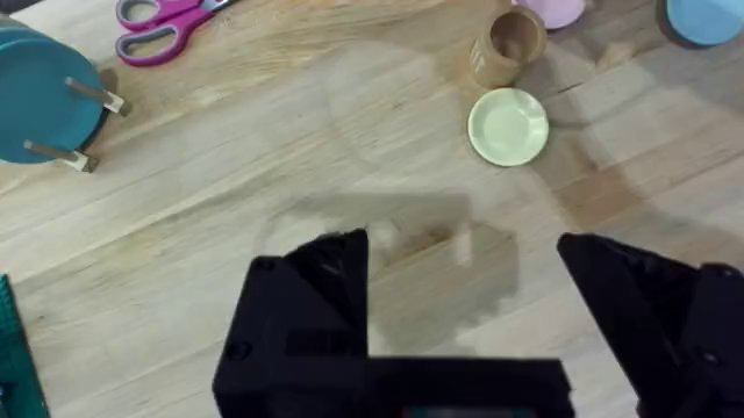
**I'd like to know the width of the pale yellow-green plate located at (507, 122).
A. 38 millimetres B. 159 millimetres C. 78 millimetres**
C.

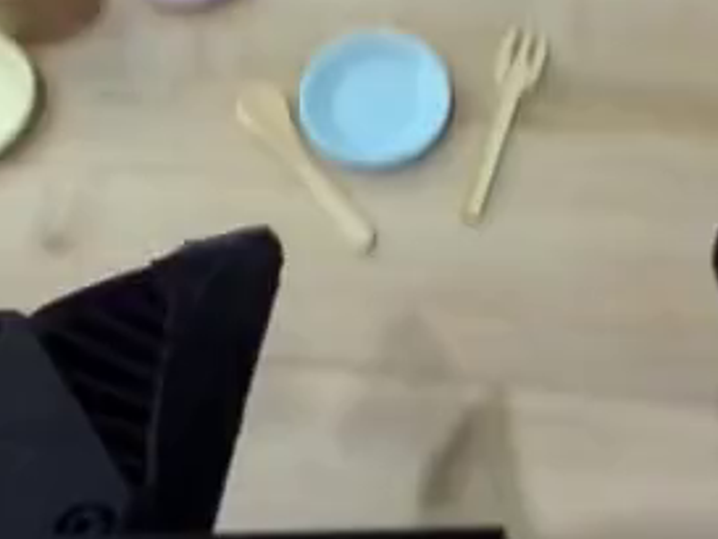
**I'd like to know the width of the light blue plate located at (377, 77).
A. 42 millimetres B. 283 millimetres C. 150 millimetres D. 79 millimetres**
D.

